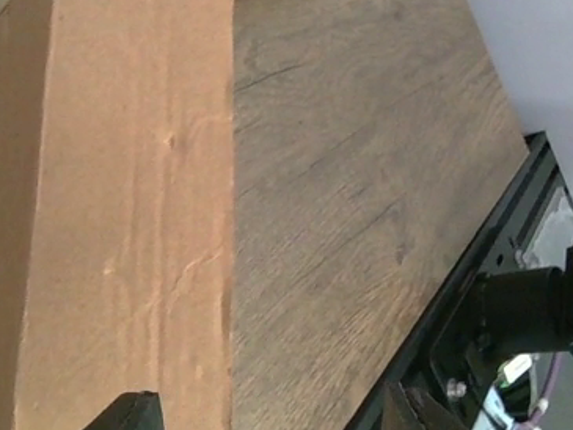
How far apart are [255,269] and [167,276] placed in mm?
175

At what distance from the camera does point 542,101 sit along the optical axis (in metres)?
0.71

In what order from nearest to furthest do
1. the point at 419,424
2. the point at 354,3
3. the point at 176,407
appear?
the point at 419,424, the point at 176,407, the point at 354,3

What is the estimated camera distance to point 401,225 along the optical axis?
45.0cm

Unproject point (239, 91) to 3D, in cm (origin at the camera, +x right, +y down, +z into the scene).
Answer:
(-2.7, -7.1, 35.1)

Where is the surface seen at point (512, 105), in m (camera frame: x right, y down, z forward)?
(0.265, -0.128, 0.724)

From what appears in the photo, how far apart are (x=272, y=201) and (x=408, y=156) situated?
16.8 centimetres

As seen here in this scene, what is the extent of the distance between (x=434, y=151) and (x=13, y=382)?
42.7cm

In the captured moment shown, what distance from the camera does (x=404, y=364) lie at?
41.1cm

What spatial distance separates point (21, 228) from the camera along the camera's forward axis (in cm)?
15.2

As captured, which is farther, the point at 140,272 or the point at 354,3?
the point at 354,3

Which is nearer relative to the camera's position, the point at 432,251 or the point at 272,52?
the point at 272,52

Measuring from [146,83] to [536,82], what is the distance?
0.63 metres

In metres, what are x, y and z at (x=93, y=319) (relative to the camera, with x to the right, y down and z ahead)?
(-0.046, 0.025, 0.147)

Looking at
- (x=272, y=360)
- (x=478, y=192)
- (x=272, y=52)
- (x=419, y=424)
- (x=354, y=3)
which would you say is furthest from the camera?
(x=478, y=192)

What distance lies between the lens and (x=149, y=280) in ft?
0.51

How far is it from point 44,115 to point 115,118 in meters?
0.02

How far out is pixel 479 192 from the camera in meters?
0.56

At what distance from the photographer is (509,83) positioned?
71.4cm

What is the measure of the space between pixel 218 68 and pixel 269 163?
0.18 m

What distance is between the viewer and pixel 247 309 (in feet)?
1.05

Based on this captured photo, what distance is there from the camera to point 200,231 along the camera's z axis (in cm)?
16.2

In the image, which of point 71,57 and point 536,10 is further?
point 536,10
